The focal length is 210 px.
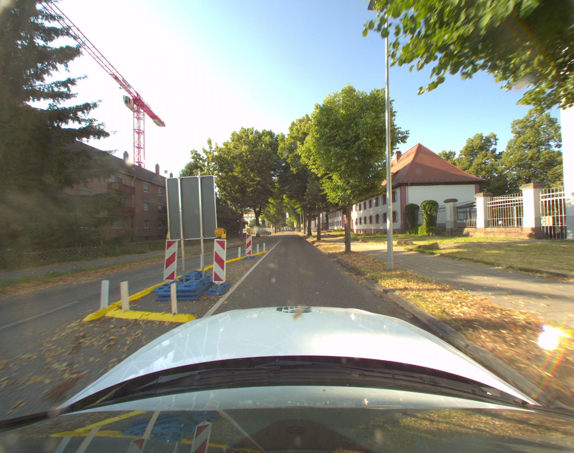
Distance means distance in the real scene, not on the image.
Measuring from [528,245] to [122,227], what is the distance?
125 ft

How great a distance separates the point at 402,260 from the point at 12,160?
1794cm

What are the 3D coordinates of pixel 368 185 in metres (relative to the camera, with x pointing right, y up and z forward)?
(3.75, 1.91, 10.42)

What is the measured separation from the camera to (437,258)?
865 cm

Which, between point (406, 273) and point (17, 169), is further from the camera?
point (17, 169)

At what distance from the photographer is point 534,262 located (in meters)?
6.71

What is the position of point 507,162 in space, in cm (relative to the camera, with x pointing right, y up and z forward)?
(3132, 895, 3107)

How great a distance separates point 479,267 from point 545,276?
4.72ft

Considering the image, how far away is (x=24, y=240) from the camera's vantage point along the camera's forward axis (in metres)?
9.37

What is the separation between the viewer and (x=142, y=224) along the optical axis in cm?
3167

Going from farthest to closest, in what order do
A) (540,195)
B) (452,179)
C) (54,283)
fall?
(452,179) > (540,195) > (54,283)

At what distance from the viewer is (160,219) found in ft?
103

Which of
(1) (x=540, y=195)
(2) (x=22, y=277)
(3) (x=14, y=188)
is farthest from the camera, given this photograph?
(1) (x=540, y=195)

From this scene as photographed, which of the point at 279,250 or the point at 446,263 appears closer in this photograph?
the point at 446,263

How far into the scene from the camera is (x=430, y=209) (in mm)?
23408

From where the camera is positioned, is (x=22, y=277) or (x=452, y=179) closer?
(x=22, y=277)

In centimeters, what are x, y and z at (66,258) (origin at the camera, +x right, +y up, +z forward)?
(-1065, -156, 1021)

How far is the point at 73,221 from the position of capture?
10.6 m

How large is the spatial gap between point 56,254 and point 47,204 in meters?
4.42

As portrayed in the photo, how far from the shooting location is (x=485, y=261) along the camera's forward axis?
704 centimetres

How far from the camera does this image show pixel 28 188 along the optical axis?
10.7 m

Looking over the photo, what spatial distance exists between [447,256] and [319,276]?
5.74 m

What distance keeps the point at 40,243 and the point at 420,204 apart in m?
35.2
